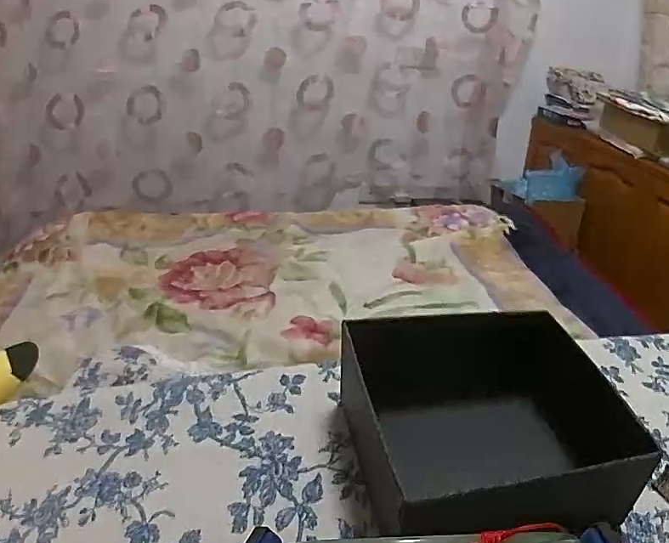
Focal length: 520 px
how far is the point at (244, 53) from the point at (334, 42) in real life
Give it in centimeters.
about 34.0 cm
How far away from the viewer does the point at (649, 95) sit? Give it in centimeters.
about 171.5 cm
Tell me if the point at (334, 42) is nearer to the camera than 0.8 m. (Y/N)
N
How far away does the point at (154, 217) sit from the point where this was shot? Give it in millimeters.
about 1344 mm
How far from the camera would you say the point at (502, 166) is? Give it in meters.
about 2.284 m
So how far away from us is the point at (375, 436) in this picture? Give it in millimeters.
about 215 mm
